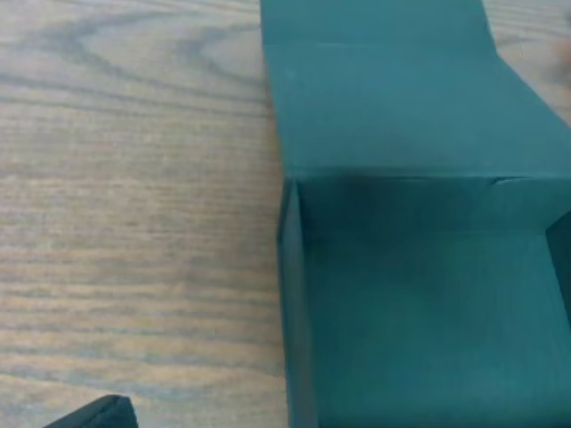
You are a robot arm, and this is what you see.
Input: Which object has the greater depth, the point at (493, 414) or the point at (393, 35)? Answer in JSON.
Output: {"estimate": "point at (393, 35)"}
Input: Checking: how far is the point at (183, 268) from the point at (339, 268), in cm? Answer in JSON.
Output: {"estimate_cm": 9.6}
Input: What's the z-distance of the point at (183, 268) from the camera, in cm? Answer in JSON.
Output: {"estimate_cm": 33.0}
Input: What's the camera depth reading for the point at (347, 129), in cm? Answer in JSON.
Output: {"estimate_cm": 30.5}
Input: The point at (353, 264) is how far from the camera, in cm? Answer in JSON.
Output: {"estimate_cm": 33.4}
Input: Q: distance between the point at (350, 129) and the point at (393, 35), in cm? Answer in JSON.
Output: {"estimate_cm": 16.8}
Input: Distance from the point at (353, 264) to the point at (347, 129), in cm? Answer in JSON.
Output: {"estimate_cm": 8.8}
